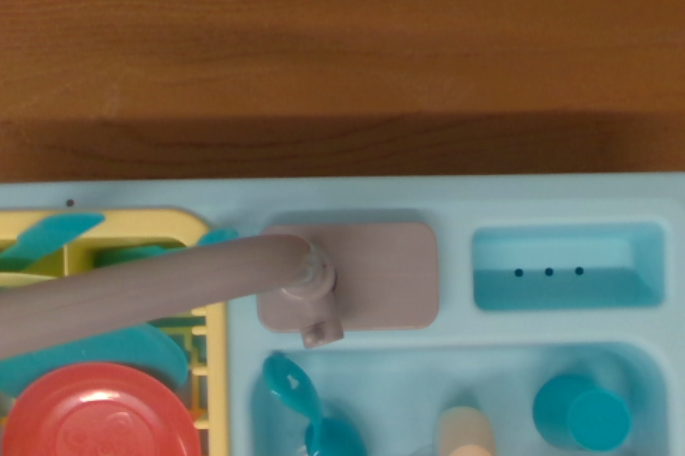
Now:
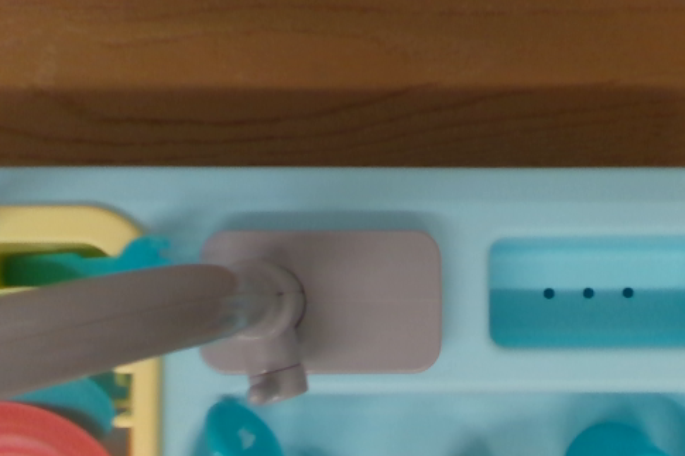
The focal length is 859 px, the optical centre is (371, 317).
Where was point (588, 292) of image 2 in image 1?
[548, 271]
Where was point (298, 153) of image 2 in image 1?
[316, 167]
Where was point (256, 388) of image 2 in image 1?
[309, 333]
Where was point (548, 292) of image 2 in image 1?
[518, 272]
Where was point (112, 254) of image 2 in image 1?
[189, 245]
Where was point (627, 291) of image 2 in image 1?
[579, 270]
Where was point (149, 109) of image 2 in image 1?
[195, 134]
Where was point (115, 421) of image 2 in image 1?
[192, 370]
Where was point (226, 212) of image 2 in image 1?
[274, 212]
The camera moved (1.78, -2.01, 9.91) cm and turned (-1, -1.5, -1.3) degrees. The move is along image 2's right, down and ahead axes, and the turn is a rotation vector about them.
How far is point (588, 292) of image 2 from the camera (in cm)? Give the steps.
Same point in image 1: (548, 271)
Lens distortion: small
With the camera's turn undone = (548, 271) rotated by (1, 1.5, 1.3) degrees = (573, 260)
Disparity in y = 260 − 292 = -32 px
Pixels from centre = 260 − 317 = -57 px
Depth = (focal length × move down − pixels from centre × move ahead) / disparity = (859 × (-2.01) − (-57) × 9.91) / (-32) = (-1726.59 − (-564.87)) / (-32) = -1161.72 / (-32) = 36.3 cm
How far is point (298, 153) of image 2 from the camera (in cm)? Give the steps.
Same point in image 1: (316, 167)
Lens distortion: small
With the camera's turn undone = (316, 167) rotated by (1, 1.5, 1.3) degrees = (342, 151)
Disparity in x = 342 − 298 = 44 px
Pixels from centre = 342 − 371 = -29 px
Depth = (focal length × move right − pixels from centre × move ahead) / disparity = (859 × 1.78 − (-29) × 9.91) / 44 = (1529.02 − (-287.39)) / 44 = 1816.41 / 44 = 41.3 cm
